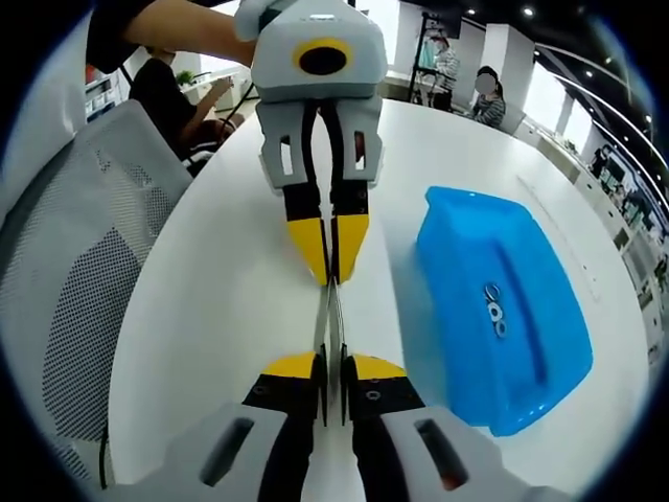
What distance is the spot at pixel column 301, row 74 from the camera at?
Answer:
Around 8.7 centimetres.
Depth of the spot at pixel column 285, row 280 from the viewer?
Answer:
Around 15.4 centimetres.
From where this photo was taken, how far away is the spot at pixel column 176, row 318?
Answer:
Around 12.6 centimetres.
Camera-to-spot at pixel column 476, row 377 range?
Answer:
Around 8.6 centimetres.
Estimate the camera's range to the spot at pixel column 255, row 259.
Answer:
Around 16.3 centimetres.
